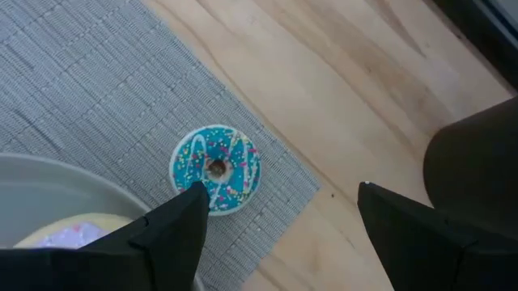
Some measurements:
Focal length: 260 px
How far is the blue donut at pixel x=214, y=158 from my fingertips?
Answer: 5 cm.
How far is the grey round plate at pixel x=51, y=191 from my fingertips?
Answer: 11 cm.
